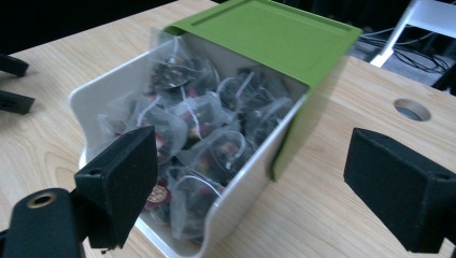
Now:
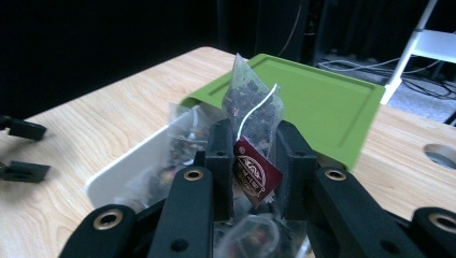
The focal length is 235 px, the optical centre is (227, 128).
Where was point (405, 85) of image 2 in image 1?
[396, 56]
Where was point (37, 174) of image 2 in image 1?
[21, 105]
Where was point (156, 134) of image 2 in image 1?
[138, 58]
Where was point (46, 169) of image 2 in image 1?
[31, 101]
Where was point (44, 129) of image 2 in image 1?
[26, 65]
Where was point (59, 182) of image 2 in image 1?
[45, 114]
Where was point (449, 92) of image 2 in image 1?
[436, 66]
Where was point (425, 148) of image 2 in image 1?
[396, 103]
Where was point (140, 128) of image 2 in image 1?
hidden
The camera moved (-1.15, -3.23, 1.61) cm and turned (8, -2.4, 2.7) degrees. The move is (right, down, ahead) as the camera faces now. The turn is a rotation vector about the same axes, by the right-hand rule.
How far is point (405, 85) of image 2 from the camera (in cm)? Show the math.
Match in image 1: (396, 56)
Lens distortion: small
Without the rotation = (396, 56) rotated by (-8, 2.4, -2.7) degrees = (402, 81)
Shift in y = 81 - 85 = -4 px, too small to triangulate
Depth ≈ 161.7 cm
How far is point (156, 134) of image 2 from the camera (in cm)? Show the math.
Match in image 1: (138, 58)
Lens distortion: small
Without the rotation = (138, 58) rotated by (-8, 2.4, -2.7) degrees = (149, 97)
Shift in y = 97 - 134 = -37 px
Pixels from centre = 97 - 128 = -31 px
Depth = (focal length × move down - pixels from centre × move ahead) / shift = (235 × (-3.23) - (-31) × 1.61) / (-37) = (-759.05 - (-49.91)) / (-37) = -709.14 / (-37) = 19.2 cm
